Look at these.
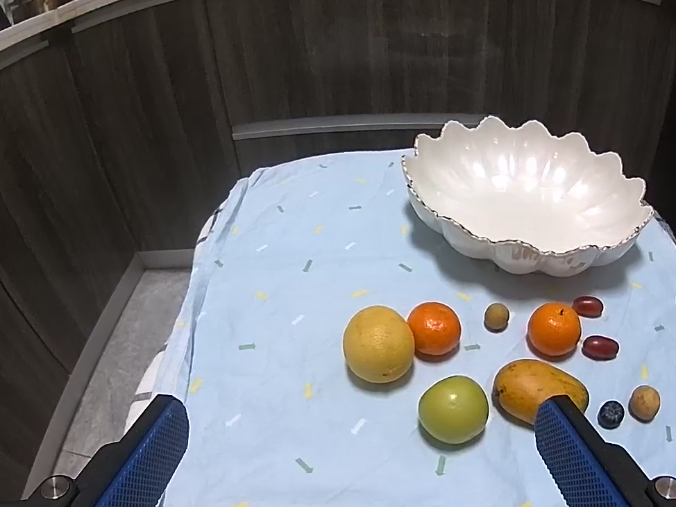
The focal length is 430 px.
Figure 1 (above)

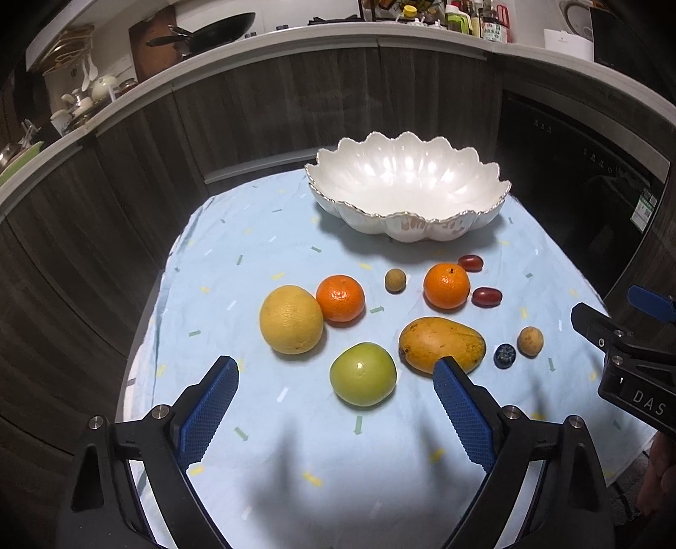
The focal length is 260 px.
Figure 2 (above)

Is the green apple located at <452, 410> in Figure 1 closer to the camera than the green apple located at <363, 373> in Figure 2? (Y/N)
N
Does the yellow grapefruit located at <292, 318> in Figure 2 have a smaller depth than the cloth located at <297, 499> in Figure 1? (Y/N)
Y
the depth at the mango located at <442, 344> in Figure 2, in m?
0.180
